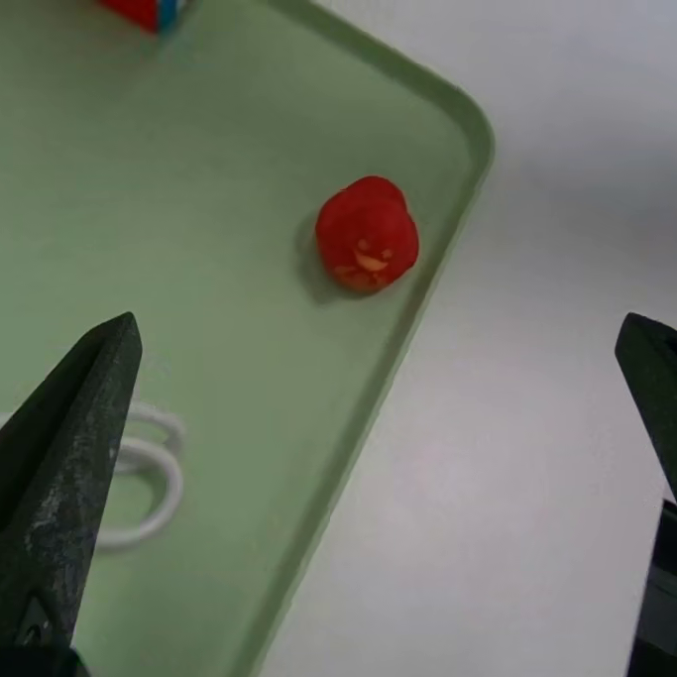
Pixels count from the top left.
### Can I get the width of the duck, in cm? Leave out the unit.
4.2

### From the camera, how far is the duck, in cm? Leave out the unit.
26.4

